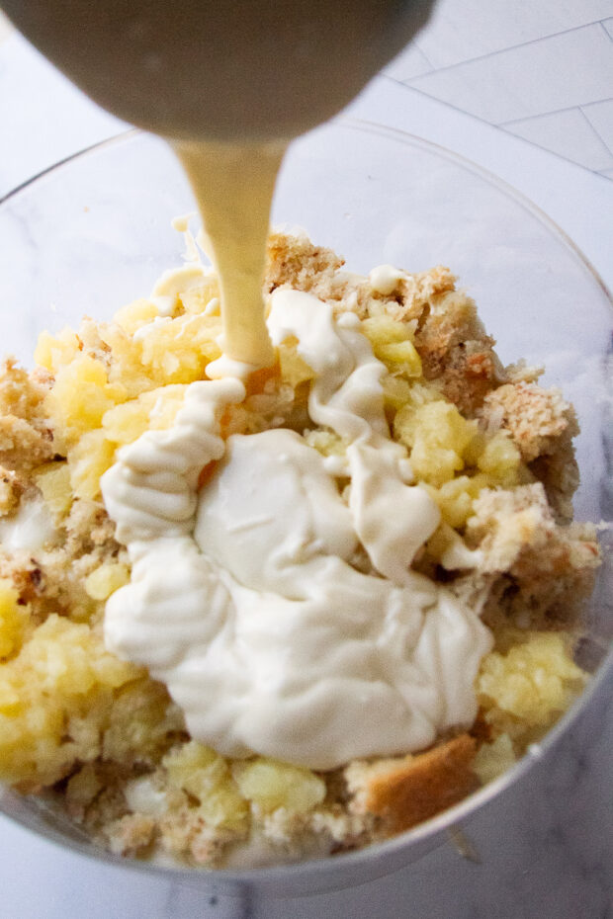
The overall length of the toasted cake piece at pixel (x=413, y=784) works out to 37 mm.
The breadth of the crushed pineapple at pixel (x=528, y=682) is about 34 mm.
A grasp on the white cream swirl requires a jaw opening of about 109 mm.
